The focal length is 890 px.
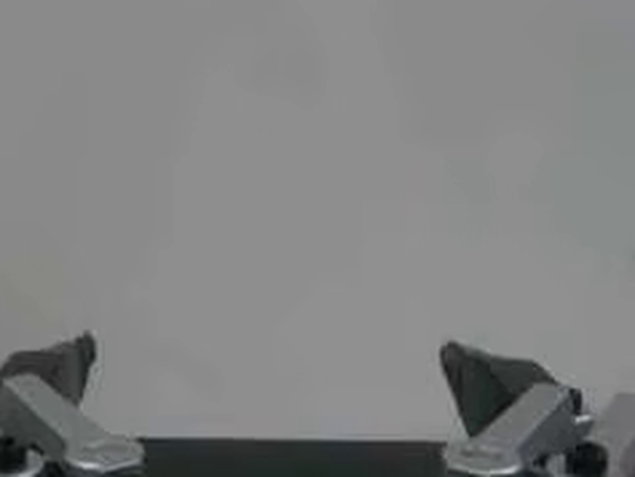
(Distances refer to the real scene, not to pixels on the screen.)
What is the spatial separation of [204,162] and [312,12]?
0.494 feet

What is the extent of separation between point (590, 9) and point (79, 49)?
413mm

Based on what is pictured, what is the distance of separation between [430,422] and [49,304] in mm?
332

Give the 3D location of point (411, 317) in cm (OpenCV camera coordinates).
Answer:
(7.3, 6.2, 73.2)

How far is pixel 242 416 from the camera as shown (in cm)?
75.2

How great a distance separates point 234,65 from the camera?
71.3 centimetres

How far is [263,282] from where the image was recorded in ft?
2.417

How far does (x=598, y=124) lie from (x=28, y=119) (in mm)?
465

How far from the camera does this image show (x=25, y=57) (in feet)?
2.376

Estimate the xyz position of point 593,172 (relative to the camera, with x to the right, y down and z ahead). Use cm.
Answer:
(21.3, -5.3, 70.8)

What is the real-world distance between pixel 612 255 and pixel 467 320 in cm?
12.2

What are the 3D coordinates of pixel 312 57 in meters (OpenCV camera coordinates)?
(-0.005, -0.147, 0.709)

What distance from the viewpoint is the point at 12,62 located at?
725 millimetres

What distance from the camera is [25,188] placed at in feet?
2.428

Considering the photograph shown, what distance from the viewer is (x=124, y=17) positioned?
2.343 feet

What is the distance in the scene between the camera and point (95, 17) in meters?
0.716

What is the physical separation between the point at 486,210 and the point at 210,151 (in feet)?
0.744

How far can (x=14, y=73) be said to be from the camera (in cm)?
72.6
